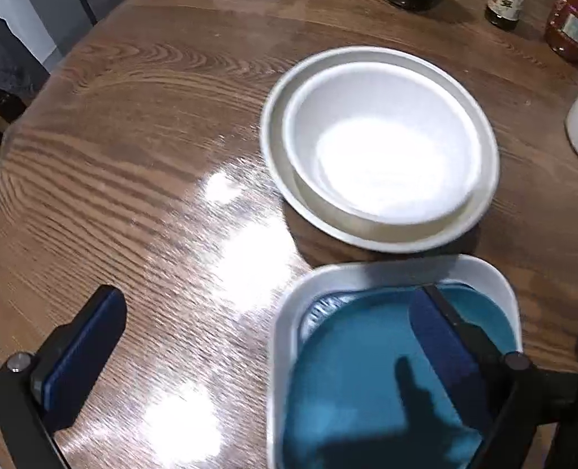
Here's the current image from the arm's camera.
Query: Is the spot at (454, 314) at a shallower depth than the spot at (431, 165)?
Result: Yes.
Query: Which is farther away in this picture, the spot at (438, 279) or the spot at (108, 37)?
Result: The spot at (108, 37).
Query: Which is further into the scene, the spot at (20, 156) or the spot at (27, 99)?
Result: The spot at (27, 99).
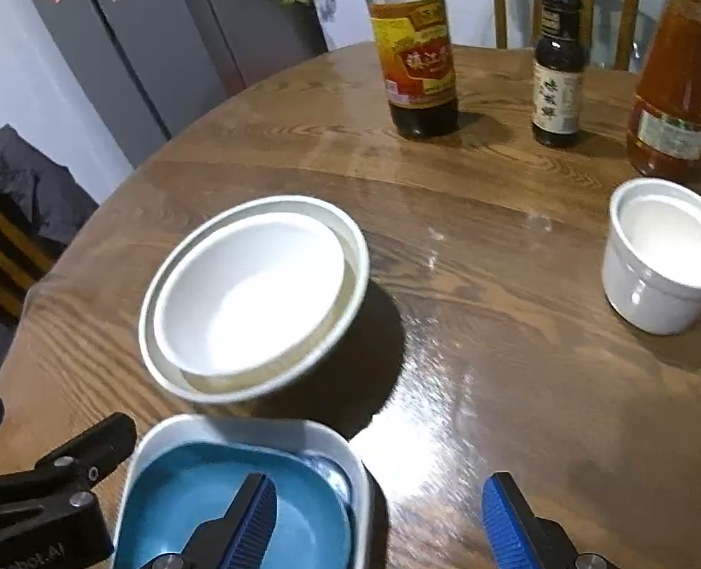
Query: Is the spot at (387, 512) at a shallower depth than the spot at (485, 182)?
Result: Yes.
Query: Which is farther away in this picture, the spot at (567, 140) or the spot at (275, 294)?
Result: The spot at (567, 140).
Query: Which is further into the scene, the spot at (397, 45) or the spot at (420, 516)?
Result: The spot at (397, 45).
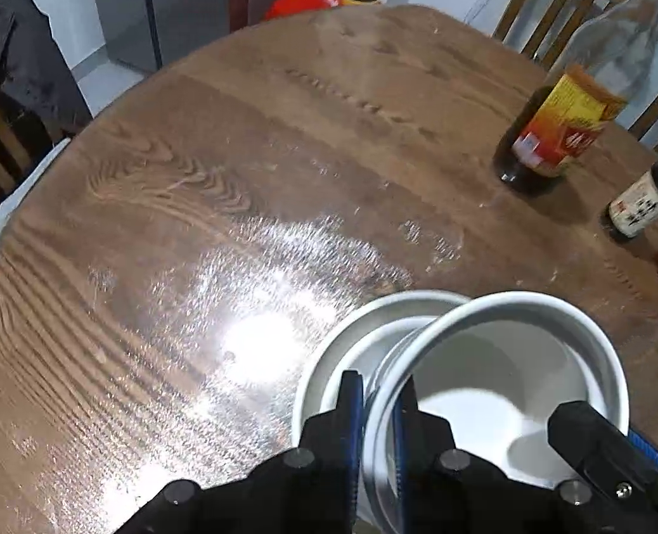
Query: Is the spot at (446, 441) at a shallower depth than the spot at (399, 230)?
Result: Yes.
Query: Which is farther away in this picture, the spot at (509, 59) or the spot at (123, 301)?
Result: The spot at (509, 59).
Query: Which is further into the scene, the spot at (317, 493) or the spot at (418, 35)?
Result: The spot at (418, 35).
